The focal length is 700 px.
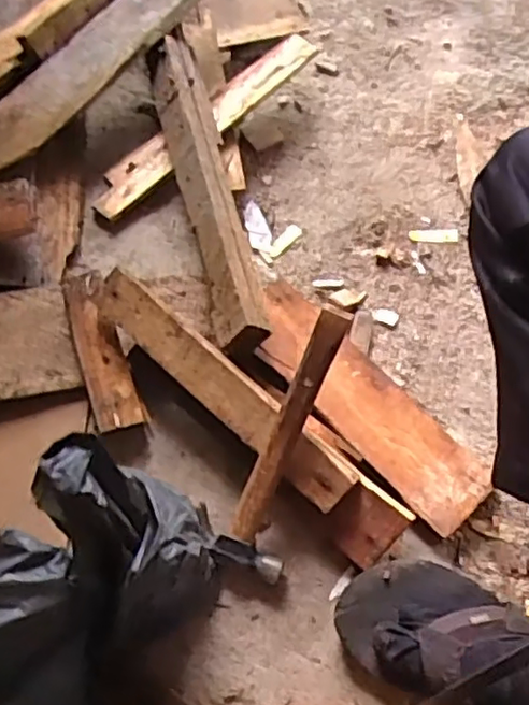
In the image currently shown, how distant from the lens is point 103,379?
0.693 metres

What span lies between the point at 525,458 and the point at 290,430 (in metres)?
0.195

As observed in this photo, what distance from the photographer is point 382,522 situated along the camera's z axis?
2.040 ft

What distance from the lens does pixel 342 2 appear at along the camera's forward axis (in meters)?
1.038

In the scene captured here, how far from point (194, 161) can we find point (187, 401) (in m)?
0.262

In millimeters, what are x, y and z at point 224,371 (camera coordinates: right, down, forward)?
(-37, 18, 656)

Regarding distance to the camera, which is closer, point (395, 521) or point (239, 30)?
point (395, 521)

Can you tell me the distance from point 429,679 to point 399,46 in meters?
0.836

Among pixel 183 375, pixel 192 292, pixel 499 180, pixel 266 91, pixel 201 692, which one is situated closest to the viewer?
pixel 499 180

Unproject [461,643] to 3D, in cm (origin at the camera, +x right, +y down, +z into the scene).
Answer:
(15.7, 23.1, 54.8)

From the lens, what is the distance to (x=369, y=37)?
3.334ft

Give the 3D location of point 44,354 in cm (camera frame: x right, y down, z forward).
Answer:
(-22.4, 0.2, 72.2)

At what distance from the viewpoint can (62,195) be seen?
2.650 feet

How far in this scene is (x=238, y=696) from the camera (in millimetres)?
595

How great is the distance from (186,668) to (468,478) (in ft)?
1.043

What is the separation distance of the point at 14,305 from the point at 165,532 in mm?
381

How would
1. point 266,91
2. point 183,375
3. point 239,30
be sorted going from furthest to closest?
point 239,30 → point 266,91 → point 183,375

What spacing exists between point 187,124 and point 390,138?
11.16 inches

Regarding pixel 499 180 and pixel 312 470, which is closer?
pixel 499 180

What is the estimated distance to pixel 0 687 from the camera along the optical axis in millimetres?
508

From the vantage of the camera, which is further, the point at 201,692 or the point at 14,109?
the point at 14,109

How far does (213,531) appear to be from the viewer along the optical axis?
2.152ft

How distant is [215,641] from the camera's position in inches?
24.23
